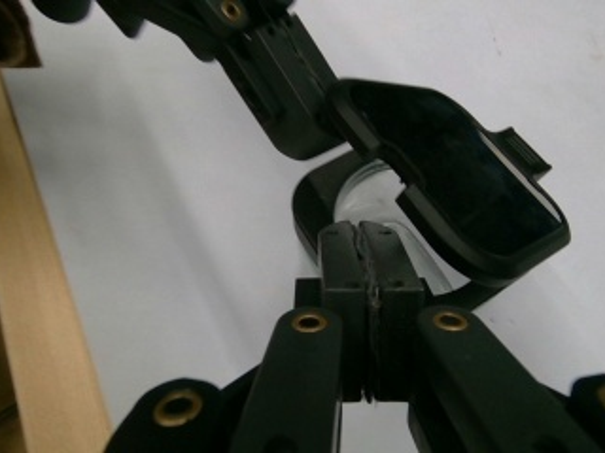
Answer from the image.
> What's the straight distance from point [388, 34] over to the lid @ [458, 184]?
8.6 in or so.
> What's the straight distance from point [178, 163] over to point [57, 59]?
5.0 in or so.
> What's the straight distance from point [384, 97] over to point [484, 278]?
2.4 in or so.
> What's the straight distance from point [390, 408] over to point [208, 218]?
5.5 in or so.
